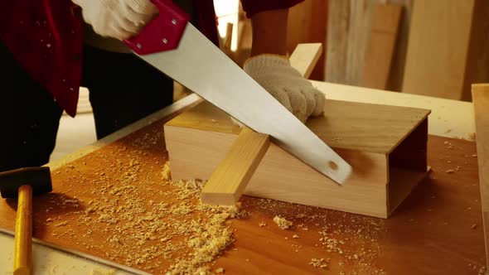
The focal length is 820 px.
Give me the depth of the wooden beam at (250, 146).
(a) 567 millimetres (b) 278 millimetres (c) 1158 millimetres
(c)
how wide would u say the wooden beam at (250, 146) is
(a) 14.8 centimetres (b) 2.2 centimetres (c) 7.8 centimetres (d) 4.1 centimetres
(d)
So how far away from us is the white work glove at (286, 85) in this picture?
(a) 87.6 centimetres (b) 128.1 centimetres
(b)
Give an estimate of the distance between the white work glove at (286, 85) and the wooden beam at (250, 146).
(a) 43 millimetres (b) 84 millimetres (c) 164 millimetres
(c)
